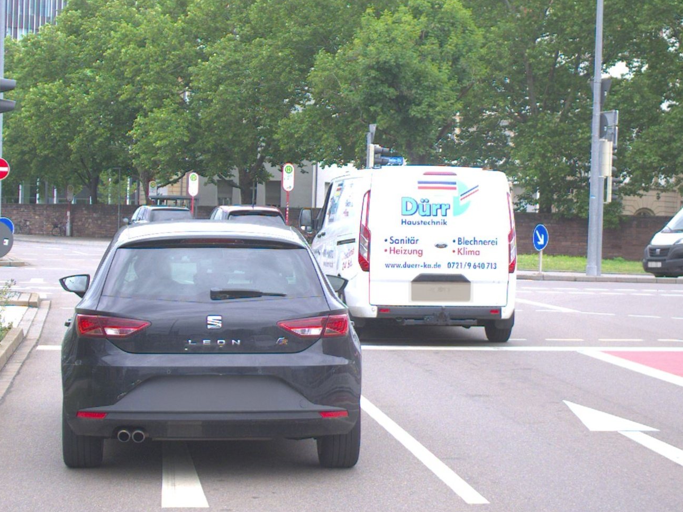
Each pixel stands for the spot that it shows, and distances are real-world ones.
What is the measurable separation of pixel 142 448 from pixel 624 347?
1251 cm

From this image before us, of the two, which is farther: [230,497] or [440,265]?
[440,265]

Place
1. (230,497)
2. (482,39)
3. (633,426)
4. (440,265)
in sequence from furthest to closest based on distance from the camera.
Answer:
(482,39), (440,265), (633,426), (230,497)

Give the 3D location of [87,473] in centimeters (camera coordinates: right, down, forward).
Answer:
(-137, 117, 975)

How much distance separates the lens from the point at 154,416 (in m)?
9.40

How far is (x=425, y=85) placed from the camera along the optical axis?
73077 mm

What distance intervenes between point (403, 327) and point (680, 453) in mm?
8412

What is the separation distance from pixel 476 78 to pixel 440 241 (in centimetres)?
5668

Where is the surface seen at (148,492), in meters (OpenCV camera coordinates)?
(-1.08, 1.31, 10.10)

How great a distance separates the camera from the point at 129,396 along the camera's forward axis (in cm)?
940

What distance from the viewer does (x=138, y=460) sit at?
9495mm

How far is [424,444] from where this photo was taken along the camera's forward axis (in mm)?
12244

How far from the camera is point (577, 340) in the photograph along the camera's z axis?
22.0 metres

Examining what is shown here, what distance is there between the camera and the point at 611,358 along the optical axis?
1934 cm

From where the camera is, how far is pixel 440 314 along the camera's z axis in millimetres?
19371

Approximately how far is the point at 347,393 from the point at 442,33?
219ft

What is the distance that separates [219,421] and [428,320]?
1027 centimetres

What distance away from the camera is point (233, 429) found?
9.42 m

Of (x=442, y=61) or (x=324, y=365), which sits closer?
(x=324, y=365)

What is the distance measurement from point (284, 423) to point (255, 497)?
0.72 meters

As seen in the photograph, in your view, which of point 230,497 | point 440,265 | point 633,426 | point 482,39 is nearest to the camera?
point 230,497

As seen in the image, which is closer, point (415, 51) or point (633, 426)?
point (633, 426)

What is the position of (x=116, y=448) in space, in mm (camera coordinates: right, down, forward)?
(-1175, 999, 9447)
